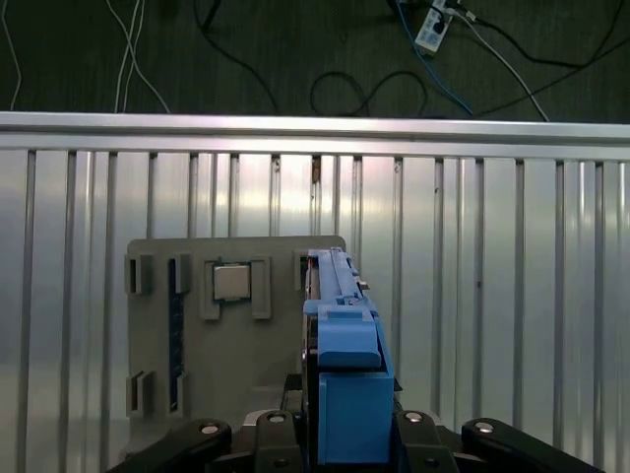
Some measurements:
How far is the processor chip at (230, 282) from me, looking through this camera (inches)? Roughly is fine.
14 inches
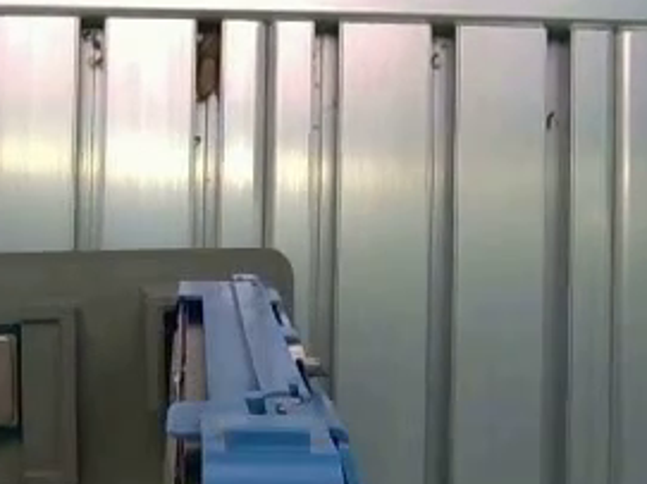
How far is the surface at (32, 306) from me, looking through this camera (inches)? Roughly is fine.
12 inches
